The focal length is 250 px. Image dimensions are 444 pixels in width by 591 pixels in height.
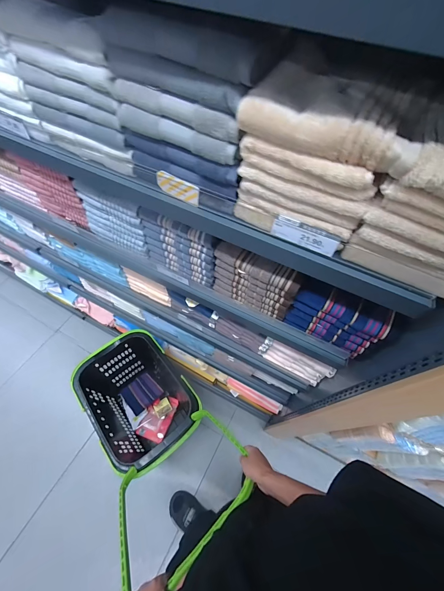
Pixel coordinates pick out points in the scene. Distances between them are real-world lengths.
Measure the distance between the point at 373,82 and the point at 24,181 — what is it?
0.827 m

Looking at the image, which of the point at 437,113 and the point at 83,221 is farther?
the point at 83,221

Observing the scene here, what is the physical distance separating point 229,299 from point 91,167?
41.9 centimetres

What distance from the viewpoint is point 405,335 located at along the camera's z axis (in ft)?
1.488

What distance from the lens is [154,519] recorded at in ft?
3.755

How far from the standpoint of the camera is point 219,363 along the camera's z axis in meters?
1.148

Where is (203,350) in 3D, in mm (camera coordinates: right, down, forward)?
(-85, 250, 1142)

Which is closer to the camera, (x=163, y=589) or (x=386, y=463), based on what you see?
(x=163, y=589)

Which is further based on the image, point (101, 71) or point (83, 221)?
point (83, 221)

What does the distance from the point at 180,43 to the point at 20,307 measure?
2291mm

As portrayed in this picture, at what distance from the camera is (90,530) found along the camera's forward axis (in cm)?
123.3

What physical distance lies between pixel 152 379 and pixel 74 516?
725 millimetres

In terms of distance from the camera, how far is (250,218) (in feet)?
1.368

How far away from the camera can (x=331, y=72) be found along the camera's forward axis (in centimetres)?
31.7

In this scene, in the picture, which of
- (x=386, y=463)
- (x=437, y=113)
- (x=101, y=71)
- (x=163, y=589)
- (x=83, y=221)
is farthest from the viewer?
(x=386, y=463)

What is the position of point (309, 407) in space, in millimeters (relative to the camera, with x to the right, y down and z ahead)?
(352, 454, 1024)

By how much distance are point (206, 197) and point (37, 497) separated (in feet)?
6.781

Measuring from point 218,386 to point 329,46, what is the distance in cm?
129.2

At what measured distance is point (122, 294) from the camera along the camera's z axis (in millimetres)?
1061

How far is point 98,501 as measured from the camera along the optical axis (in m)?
1.304

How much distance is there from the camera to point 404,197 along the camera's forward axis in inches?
10.97

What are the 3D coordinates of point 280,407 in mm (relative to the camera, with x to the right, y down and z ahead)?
(263, 511, 1151)

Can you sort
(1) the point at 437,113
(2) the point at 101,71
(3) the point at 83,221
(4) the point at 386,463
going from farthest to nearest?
1. (4) the point at 386,463
2. (3) the point at 83,221
3. (2) the point at 101,71
4. (1) the point at 437,113
